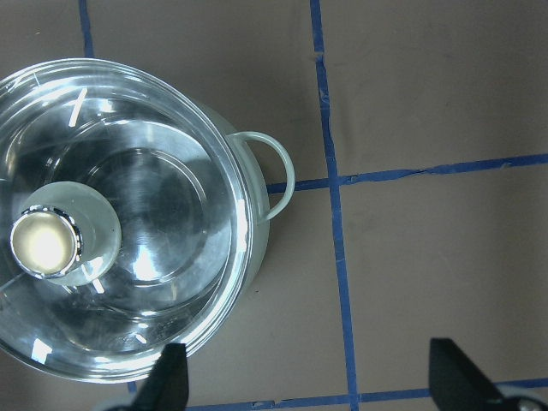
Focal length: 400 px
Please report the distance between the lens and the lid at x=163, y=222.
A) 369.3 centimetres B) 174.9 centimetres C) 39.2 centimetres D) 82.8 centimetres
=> C
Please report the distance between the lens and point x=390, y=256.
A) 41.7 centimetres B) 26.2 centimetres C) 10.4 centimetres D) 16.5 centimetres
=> A
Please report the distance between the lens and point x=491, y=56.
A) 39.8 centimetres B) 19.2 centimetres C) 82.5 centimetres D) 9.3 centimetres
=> A
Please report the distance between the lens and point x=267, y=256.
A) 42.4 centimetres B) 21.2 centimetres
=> A
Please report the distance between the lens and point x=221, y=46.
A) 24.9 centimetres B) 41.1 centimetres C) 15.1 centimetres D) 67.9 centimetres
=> B
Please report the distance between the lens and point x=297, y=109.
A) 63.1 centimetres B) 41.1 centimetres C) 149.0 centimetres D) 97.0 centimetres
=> B
